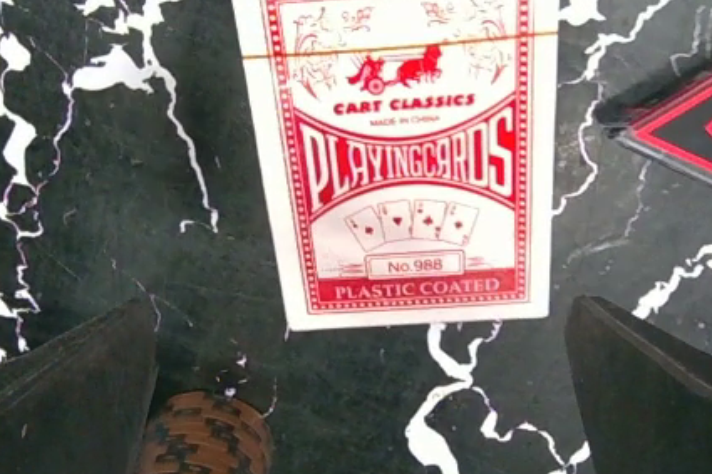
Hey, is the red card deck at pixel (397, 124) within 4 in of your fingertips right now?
yes
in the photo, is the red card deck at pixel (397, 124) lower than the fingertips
no
